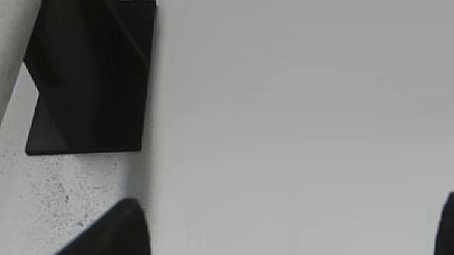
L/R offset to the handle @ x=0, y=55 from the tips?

Left: 13.2 cm.

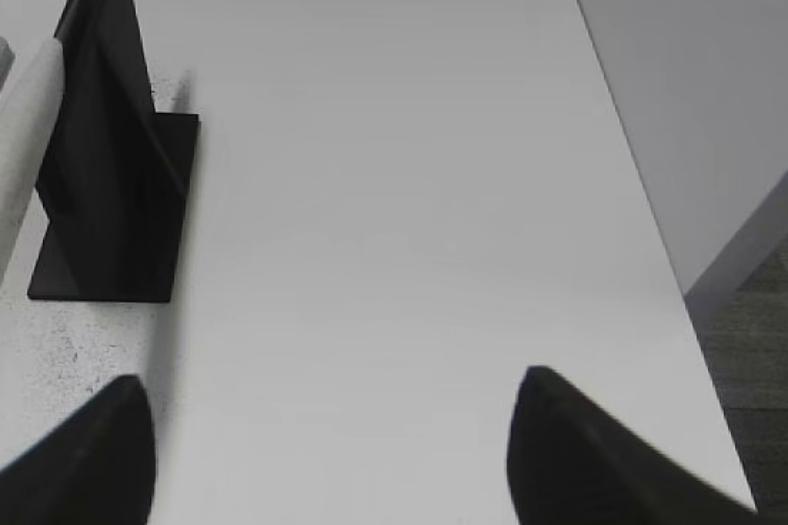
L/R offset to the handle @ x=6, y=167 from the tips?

Left: 11.8 cm.

